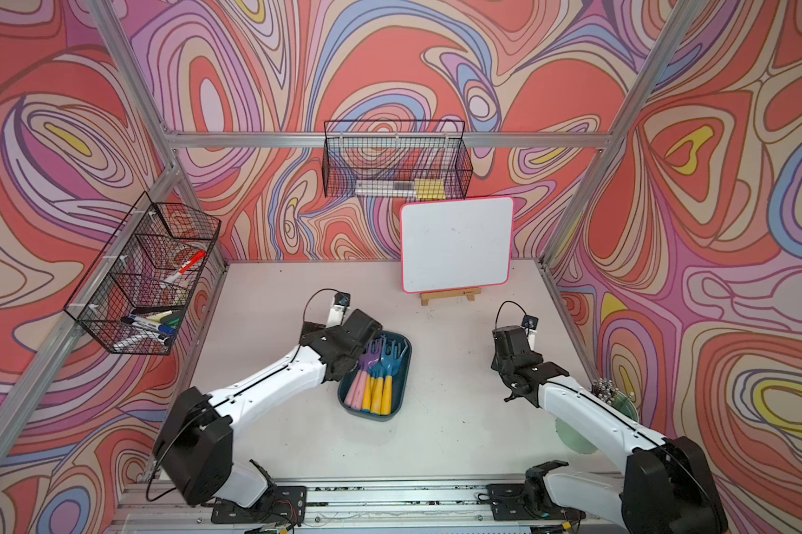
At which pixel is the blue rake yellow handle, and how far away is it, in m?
(391, 360), 0.908 m
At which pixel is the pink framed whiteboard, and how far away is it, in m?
(454, 244), 1.036 m
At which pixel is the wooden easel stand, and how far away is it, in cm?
(425, 297), 107.8 cm
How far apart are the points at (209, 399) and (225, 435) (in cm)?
6.4
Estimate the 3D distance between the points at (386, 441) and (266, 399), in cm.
45.9
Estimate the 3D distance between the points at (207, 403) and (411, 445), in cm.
54.6
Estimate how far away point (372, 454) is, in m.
0.818
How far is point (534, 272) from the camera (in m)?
1.217
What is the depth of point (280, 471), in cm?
85.2
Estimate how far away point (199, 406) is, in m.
0.452
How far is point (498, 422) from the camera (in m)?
0.863
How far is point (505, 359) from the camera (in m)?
0.698
